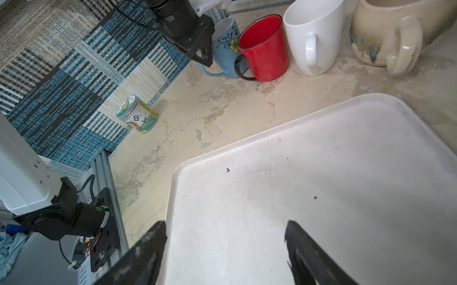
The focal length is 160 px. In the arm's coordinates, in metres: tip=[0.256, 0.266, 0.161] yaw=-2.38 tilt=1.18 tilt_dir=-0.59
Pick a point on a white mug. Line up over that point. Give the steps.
White mug: at (318, 39)
Spot straight below the gripper: (280, 251)
Offset right in the picture ≈ 0.123 m
Offset up in the picture ≈ 0.230 m
Picture right, in the arm's axes = (cos(yaw), sin(yaw)) = (cos(-2.38), sin(-2.38)) = (-0.724, -0.690)
Picture up, in the arm's axes = (-sin(yaw), cos(yaw)) = (0.690, -0.724)
Move = offset right * picture right + offset up * picture up = 0.123 * (-0.724, -0.690) + 0.230 * (0.690, -0.724) = (0.070, -0.251) m
New position = tip + move = (0.256, 0.266) + (0.070, -0.251) = (0.326, 0.015) m
Distance to move = sqrt(0.070^2 + (-0.251)^2) = 0.261 m
Lined up to begin with (within 0.02 m)? 0.261 >= 0.02, so no
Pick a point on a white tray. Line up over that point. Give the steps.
White tray: at (359, 154)
Spot straight below the gripper: (280, 251)
Offset right in the picture ≈ 0.120 m
Offset up in the picture ≈ 0.091 m
Picture right, in the arm's axes = (cos(yaw), sin(yaw)) = (cos(-2.38), sin(-2.38)) = (-0.724, -0.690)
Picture up, in the arm's axes = (-sin(yaw), cos(yaw)) = (0.690, -0.724)
Move = offset right * picture right + offset up * picture up = 0.120 * (-0.724, -0.690) + 0.091 * (0.690, -0.724) = (-0.024, -0.149) m
New position = tip + move = (0.256, 0.266) + (-0.024, -0.149) = (0.232, 0.117) m
Distance to move = sqrt((-0.024)^2 + (-0.149)^2) = 0.151 m
Lined up to begin with (within 0.02 m)? 0.151 >= 0.02, so no
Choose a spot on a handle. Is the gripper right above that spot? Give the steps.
Handle: at (400, 60)
Spot straight below the gripper: (280, 251)
Offset right in the picture ≈ 0.180 m
Offset up in the picture ≈ 0.154 m
Picture right, in the arm's axes = (cos(yaw), sin(yaw)) = (cos(-2.38), sin(-2.38)) = (-0.724, -0.690)
Picture up, in the arm's axes = (-sin(yaw), cos(yaw)) = (0.690, -0.724)
Move = offset right * picture right + offset up * picture up = 0.180 * (-0.724, -0.690) + 0.154 * (0.690, -0.724) = (-0.024, -0.236) m
New position = tip + move = (0.256, 0.266) + (-0.024, -0.236) = (0.232, 0.030) m
Distance to move = sqrt((-0.024)^2 + (-0.236)^2) = 0.237 m
Lined up (within 0.02 m)? 0.237 >= 0.02, so no
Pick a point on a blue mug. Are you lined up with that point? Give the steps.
Blue mug: at (226, 51)
Spot straight below the gripper: (280, 251)
Offset right in the picture ≈ -0.024 m
Offset up in the picture ≈ 0.338 m
Picture right, in the arm's axes = (cos(yaw), sin(yaw)) = (cos(-2.38), sin(-2.38)) = (-0.724, -0.690)
Picture up, in the arm's axes = (-sin(yaw), cos(yaw)) = (0.690, -0.724)
Move = offset right * picture right + offset up * picture up = -0.024 * (-0.724, -0.690) + 0.338 * (0.690, -0.724) = (0.251, -0.228) m
New position = tip + move = (0.256, 0.266) + (0.251, -0.228) = (0.507, 0.038) m
Distance to move = sqrt(0.251^2 + (-0.228)^2) = 0.339 m
Lined up (within 0.02 m)? 0.339 >= 0.02, so no
